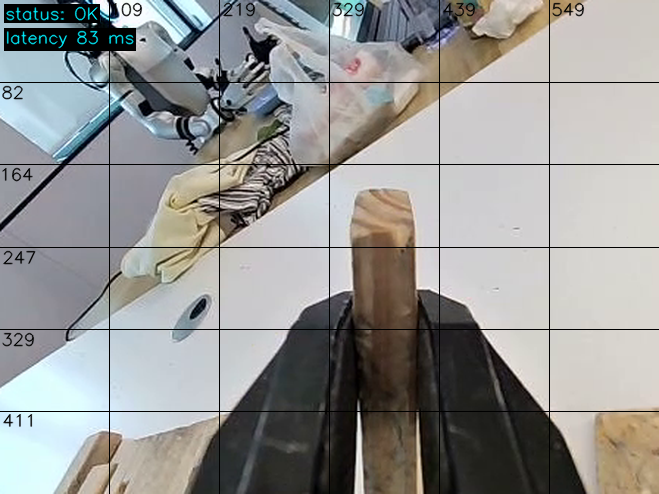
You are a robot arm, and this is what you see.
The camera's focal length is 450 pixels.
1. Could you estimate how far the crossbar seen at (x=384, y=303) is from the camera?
Approximately 0.080 meters.
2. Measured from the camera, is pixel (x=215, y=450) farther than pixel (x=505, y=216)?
Nope.
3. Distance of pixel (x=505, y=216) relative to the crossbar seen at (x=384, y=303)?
Approximately 0.213 meters.
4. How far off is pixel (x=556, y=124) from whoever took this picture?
Approximately 0.293 meters.
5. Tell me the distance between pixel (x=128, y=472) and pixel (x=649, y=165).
Approximately 0.394 meters.
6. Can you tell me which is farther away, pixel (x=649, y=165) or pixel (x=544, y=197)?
Pixel (x=544, y=197).
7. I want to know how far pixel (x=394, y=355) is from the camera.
Approximately 0.082 meters.
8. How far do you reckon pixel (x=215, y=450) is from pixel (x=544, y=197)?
Approximately 0.247 meters.
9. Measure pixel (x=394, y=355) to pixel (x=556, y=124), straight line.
Approximately 0.273 meters.
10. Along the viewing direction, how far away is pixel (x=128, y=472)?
Approximately 0.335 meters.
